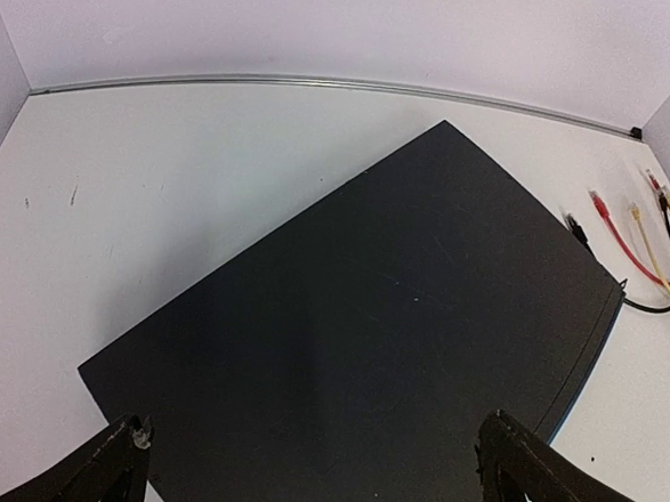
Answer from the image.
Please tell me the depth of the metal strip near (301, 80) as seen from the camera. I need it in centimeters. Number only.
51.2
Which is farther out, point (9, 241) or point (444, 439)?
point (9, 241)
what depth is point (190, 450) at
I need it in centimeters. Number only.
23.1
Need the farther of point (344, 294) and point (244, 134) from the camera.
point (244, 134)
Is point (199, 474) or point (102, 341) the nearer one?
point (199, 474)
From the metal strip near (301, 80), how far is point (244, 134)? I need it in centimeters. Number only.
14.6
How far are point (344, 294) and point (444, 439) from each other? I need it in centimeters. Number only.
13.8
